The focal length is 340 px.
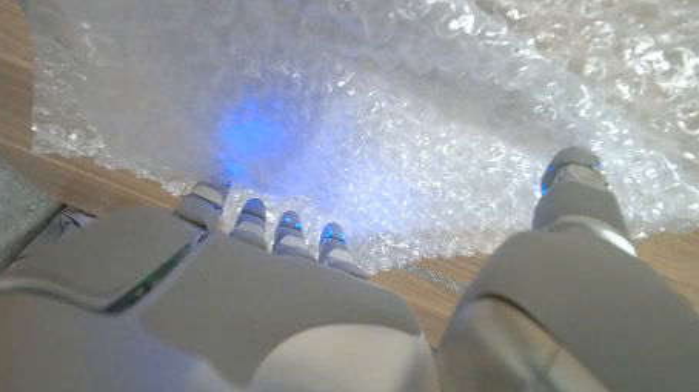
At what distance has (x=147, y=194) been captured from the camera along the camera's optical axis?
36.6 cm

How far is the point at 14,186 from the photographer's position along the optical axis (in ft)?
1.51

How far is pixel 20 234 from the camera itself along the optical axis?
49.0cm

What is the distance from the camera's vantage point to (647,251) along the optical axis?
7.76 inches

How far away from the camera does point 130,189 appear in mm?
373

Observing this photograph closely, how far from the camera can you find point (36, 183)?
1.544 feet

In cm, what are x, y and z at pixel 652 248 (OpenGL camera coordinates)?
(16.4, -2.6, -19.3)

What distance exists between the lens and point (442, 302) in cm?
36.5

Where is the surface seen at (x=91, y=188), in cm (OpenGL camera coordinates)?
(-31.8, 0.9, -41.0)

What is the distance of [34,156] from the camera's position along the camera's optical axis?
0.38m

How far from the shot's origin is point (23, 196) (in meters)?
0.48
